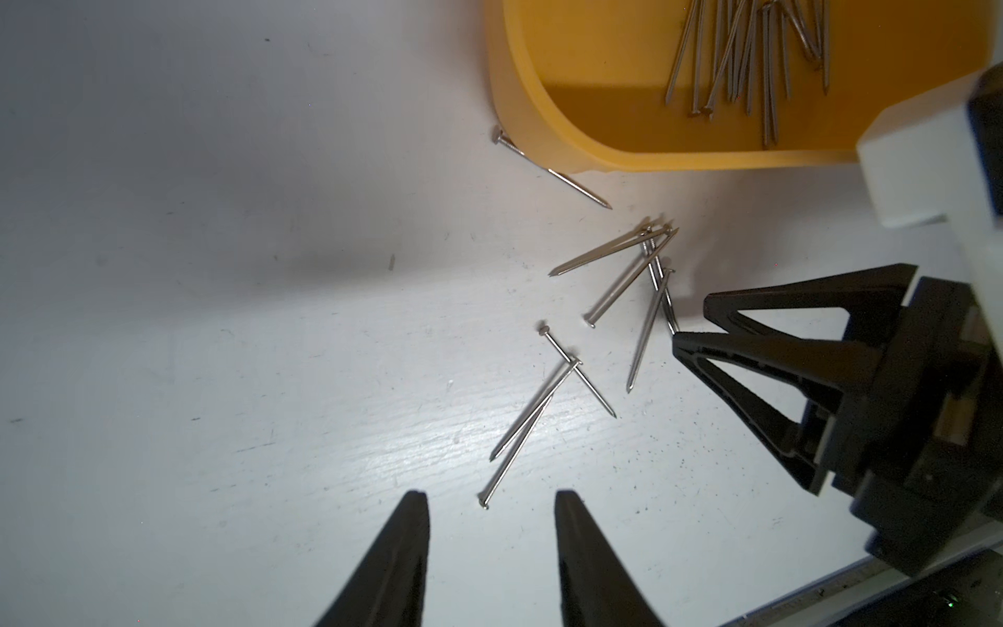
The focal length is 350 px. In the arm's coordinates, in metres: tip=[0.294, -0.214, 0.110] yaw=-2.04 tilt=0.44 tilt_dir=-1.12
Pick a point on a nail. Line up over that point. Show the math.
Nail: pixel (499, 138)
Going straight down, the gripper lands at: (446, 384)
Gap right in the picture ~ 0.028 m
Gap up in the picture ~ 0.119 m
Picture right, in the arm's axes = (cos(yaw), sin(yaw)) = (cos(-2.04), sin(-2.04)) = (-0.452, -0.892)
Picture up, in the arm's axes = (-sin(yaw), cos(yaw)) = (0.892, -0.452)
Move = gap right * picture right + gap up * picture up = 0.028 * (-0.452, -0.892) + 0.119 * (0.892, -0.452) = (0.093, -0.079) m
New position = tip + move = (0.294, -0.214) + (0.093, -0.079) = (0.387, -0.293) m
Distance to move = sqrt(0.093**2 + (-0.079)**2) = 0.122 m
Already lined up (within 0.02 m)? 0.122 >= 0.02, so no
